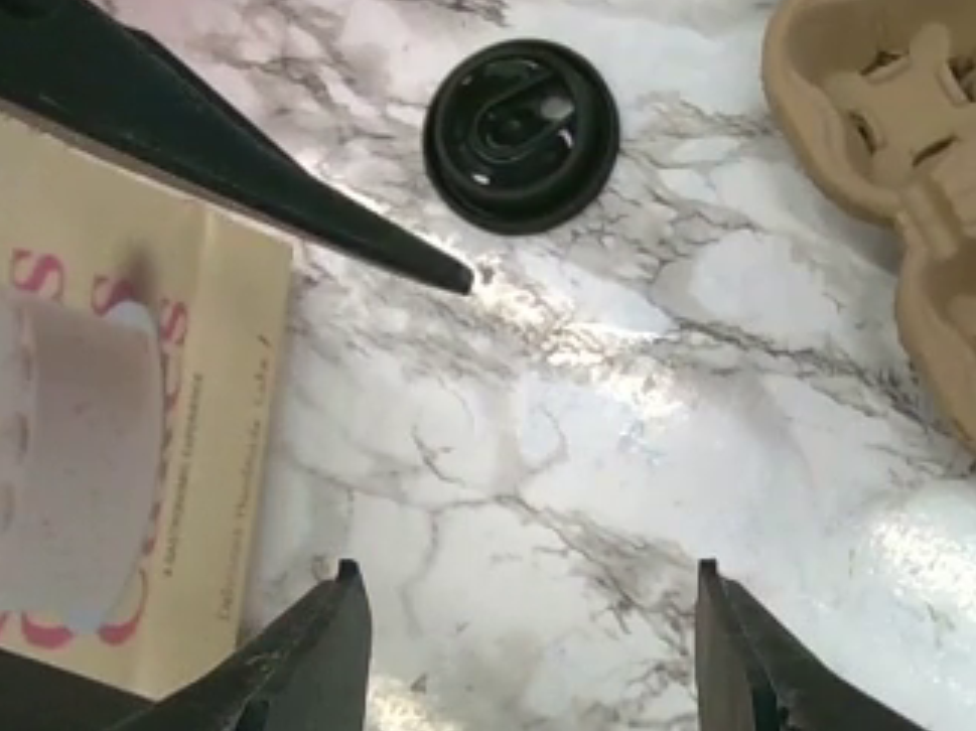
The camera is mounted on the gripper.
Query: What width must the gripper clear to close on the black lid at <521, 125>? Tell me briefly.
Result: The black lid at <521, 125> is approximately 87 millimeters in width.
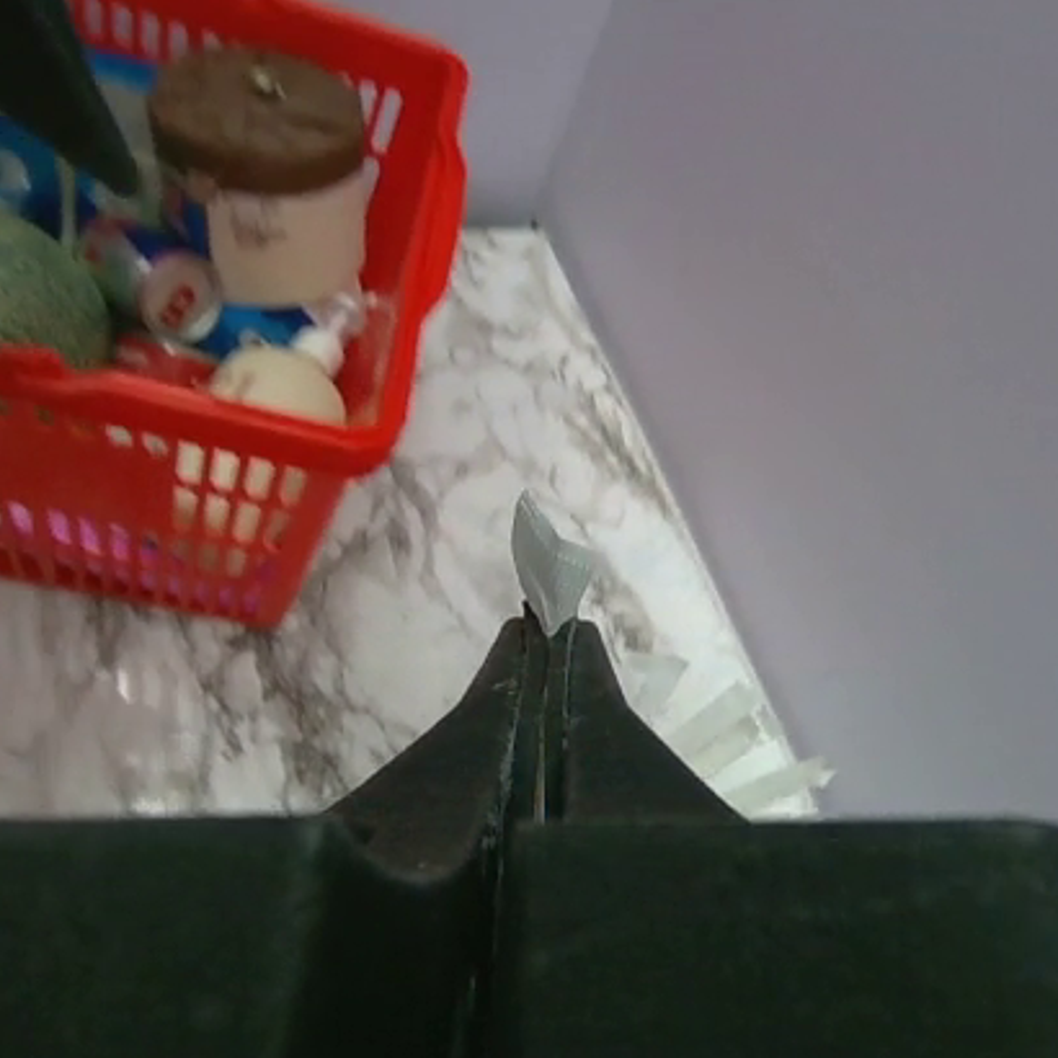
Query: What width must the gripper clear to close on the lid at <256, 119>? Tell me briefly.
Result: The lid at <256, 119> is approximately 110 millimeters in width.
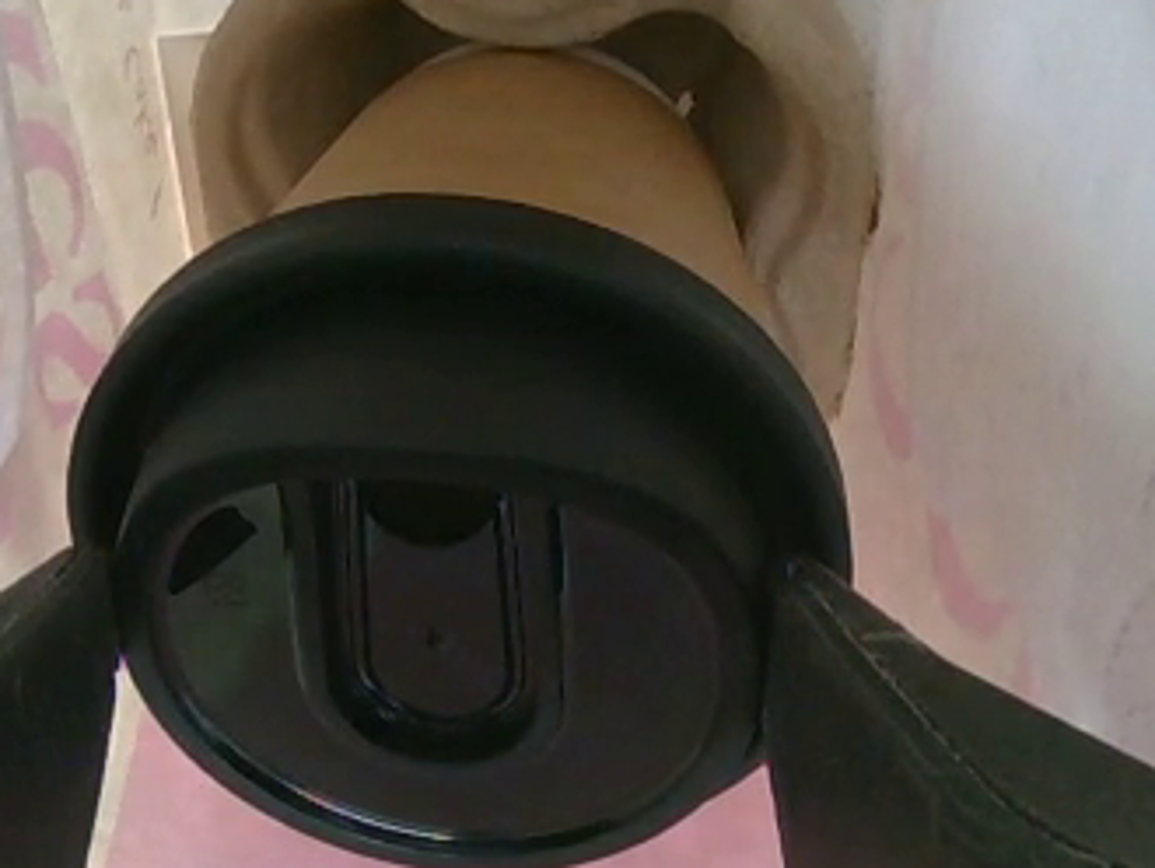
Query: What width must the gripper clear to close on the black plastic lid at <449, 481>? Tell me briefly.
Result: The black plastic lid at <449, 481> is approximately 73 millimeters in width.
